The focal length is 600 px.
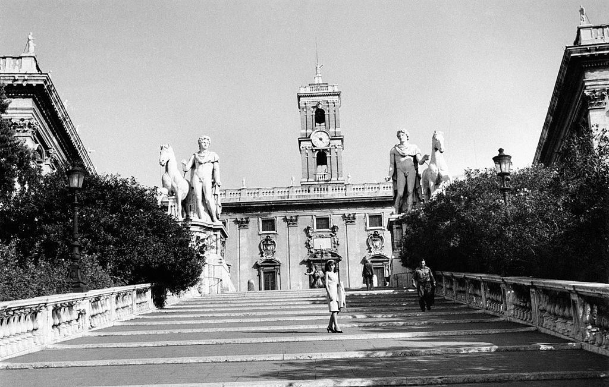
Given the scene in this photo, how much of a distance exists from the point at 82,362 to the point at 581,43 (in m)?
27.0

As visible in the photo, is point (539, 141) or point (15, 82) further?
point (539, 141)

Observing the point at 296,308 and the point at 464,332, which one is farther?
the point at 296,308

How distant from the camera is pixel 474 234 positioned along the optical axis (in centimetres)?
1806

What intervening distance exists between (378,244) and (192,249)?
121 ft

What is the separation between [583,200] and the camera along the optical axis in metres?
11.1

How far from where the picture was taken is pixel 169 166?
27188mm

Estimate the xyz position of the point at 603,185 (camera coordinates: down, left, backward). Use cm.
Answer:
(-14, -530, -1066)

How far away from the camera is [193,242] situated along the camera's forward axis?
77.3 feet

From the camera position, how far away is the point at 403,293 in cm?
2161

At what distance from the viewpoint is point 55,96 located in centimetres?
3105

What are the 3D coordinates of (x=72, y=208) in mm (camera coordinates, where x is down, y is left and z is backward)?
(440, 6591, -17094)

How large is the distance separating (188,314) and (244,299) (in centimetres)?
449

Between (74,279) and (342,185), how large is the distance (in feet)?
144

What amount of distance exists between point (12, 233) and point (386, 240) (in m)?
39.8

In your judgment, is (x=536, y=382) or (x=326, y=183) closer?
(x=536, y=382)

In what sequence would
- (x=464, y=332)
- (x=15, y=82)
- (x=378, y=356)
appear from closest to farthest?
(x=378, y=356) → (x=464, y=332) → (x=15, y=82)

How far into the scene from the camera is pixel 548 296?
10.6 meters

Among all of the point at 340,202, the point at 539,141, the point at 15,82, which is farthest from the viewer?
the point at 340,202

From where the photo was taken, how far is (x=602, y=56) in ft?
89.5

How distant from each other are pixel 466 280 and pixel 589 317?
27.0 feet

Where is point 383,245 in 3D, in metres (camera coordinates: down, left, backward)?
(4.83, -7.33, -55.50)

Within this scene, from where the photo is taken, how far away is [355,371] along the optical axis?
7.57 metres
